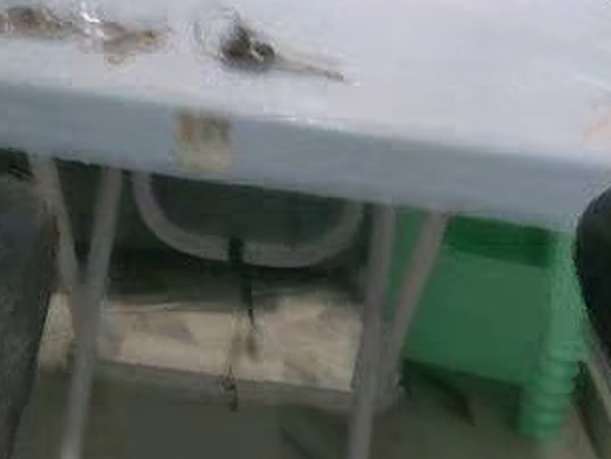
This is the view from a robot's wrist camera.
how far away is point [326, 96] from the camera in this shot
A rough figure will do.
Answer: 19in
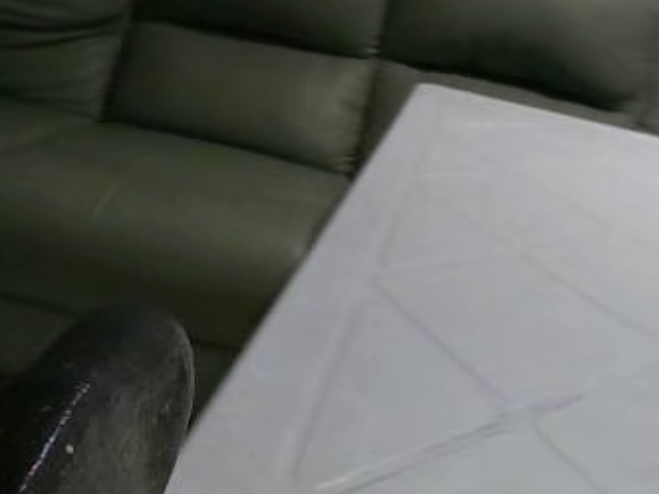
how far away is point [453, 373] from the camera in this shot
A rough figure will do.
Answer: 12in
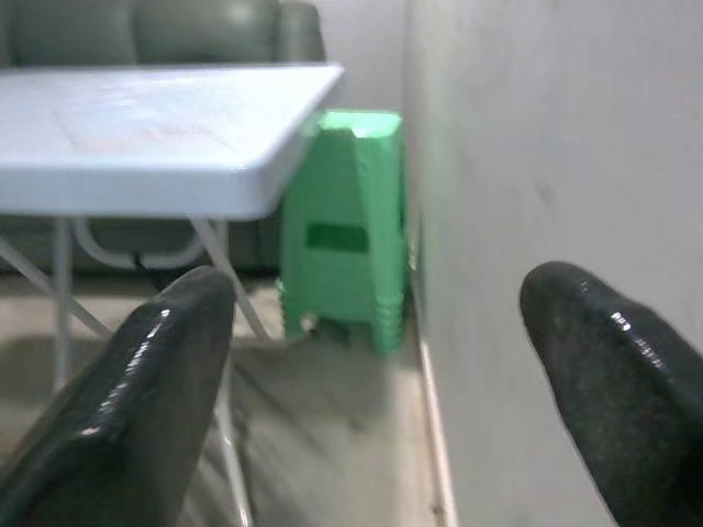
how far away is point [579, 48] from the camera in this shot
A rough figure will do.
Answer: 14in
